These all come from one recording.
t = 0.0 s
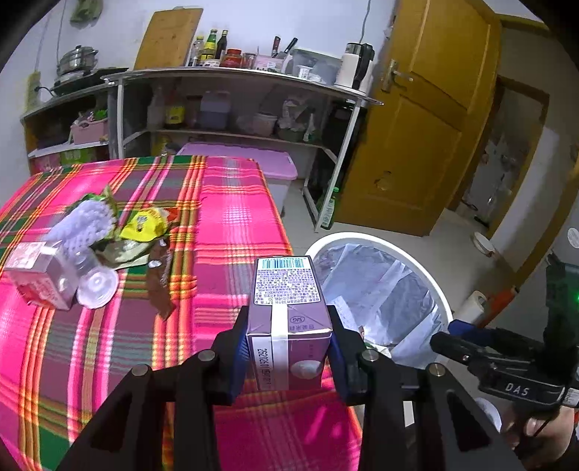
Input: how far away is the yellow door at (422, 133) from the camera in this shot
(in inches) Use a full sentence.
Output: The z-distance from the camera to the yellow door at (422, 133) is 40.5 in.
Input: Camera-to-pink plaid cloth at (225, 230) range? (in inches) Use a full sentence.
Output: The pink plaid cloth at (225, 230) has a depth from the camera of 10.0 in.
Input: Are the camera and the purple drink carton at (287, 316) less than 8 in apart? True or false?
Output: True.
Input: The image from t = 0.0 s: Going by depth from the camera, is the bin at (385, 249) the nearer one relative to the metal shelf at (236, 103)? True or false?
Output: True.
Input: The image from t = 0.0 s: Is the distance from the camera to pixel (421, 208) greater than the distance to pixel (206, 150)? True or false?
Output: True.
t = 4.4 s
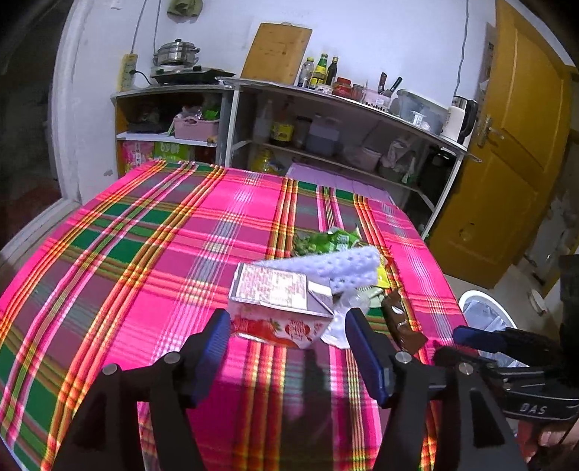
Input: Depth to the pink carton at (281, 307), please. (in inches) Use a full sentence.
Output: The pink carton at (281, 307) is at a depth of 5.6 in.
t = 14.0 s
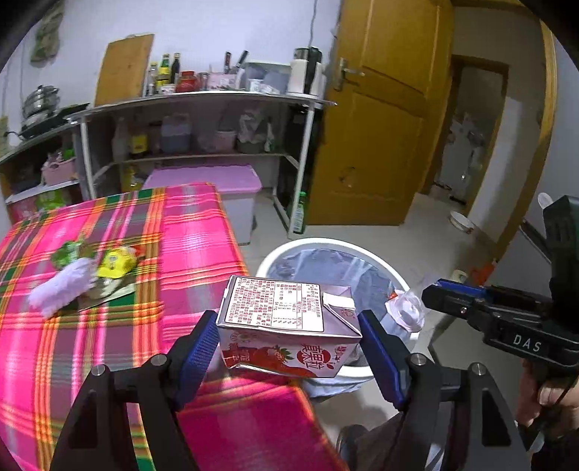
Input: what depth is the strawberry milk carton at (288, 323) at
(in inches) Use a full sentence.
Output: Measured from the camera, the strawberry milk carton at (288, 323) is 4.1 in away.
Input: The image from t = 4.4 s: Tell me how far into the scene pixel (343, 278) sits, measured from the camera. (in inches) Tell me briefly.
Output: Pixel (343, 278) appears at a camera distance of 7.0 in.
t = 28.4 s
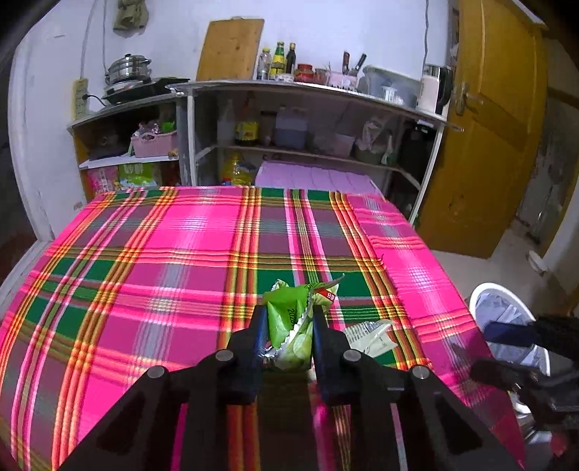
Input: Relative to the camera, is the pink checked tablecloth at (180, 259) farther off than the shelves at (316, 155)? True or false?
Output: False.
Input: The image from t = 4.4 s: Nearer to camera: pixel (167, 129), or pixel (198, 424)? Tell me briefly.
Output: Depth-wise, of pixel (167, 129) and pixel (198, 424), the nearer is pixel (198, 424).
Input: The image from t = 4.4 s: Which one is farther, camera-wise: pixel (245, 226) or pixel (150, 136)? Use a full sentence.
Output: Comparing how far pixel (245, 226) and pixel (150, 136) are from the camera, the farther is pixel (150, 136).
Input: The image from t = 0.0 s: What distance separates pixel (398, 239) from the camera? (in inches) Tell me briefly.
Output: Pixel (398, 239) sits 54.5 in from the camera.
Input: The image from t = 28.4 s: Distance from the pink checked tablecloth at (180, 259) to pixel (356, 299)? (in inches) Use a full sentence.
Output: The 3D distance between pixel (356, 299) and the pink checked tablecloth at (180, 259) comes to 7.5 in.
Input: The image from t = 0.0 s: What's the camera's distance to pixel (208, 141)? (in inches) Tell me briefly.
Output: The distance between the lens and pixel (208, 141) is 43.6 in.
